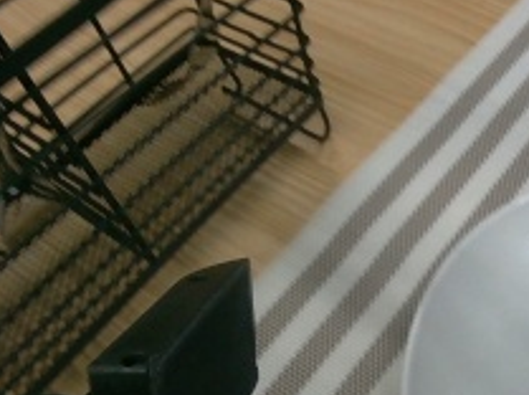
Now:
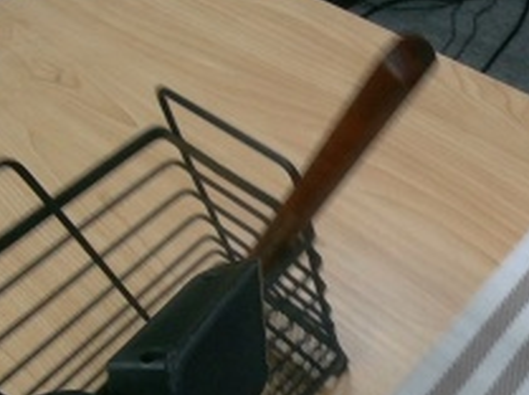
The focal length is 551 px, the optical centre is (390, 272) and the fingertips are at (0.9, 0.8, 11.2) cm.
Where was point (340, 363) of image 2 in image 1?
[321, 124]
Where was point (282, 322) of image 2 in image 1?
[252, 81]
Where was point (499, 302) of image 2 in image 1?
[479, 73]
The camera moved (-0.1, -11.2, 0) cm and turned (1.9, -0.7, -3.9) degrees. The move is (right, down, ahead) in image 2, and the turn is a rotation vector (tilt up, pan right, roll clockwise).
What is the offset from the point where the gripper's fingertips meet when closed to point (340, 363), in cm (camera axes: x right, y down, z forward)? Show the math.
In image 1: (321, 124)
Lens distortion: small
With the camera's turn undone = (321, 124) rotated by (-1.9, 0.7, 3.9) degrees = (338, 140)
Disparity in y = 140 - 363 = -223 px
Pixels from centre = 140 - 272 = -132 px
Depth = (focal length × move down - pixels from centre × move ahead) / disparity = (551 × (-11.2) - (-132) × 0) / (-223) = (-6171.2 - 0) / (-223) = -6171.2 / (-223) = 27.7 cm
Right of the camera = (x - centre x) × depth / focal length = (340 - 390) × 27.7 / 551 = -2.5 cm
Down from the camera = (y - centre y) × depth / focal length = (363 - 272) × 27.7 / 551 = 4.6 cm
From the fingertips = (right, down, depth) - fingertips = (-2.5, 4.6, 27.7) - (0.9, 0.8, 11.2) = (-3.4, 3.8, 16.5) cm
Between the fingers? no
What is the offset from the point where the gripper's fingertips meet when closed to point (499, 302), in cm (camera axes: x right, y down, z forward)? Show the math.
In image 1: (479, 73)
Lens distortion: small
With the camera's turn undone = (479, 73) rotated by (-1.9, 0.7, 3.9) degrees = (497, 100)
Disparity in y = 100 - 302 = -202 px
Pixels from centre = 100 - 272 = -172 px
Depth = (focal length × move down - pixels from centre × move ahead) / disparity = (551 × (-11.2) - (-172) × 0) / (-202) = (-6171.2 - 0) / (-202) = -6171.2 / (-202) = 30.6 cm
Right of the camera = (x - centre x) × depth / focal length = (499 - 390) × 30.6 / 551 = 6.1 cm
Down from the camera = (y - centre y) × depth / focal length = (302 - 272) × 30.6 / 551 = 1.7 cm
From the fingertips = (right, down, depth) - fingertips = (6.1, 1.7, 30.6) - (0.9, 0.8, 11.2) = (5.2, 0.9, 19.4) cm
Between the fingers? no
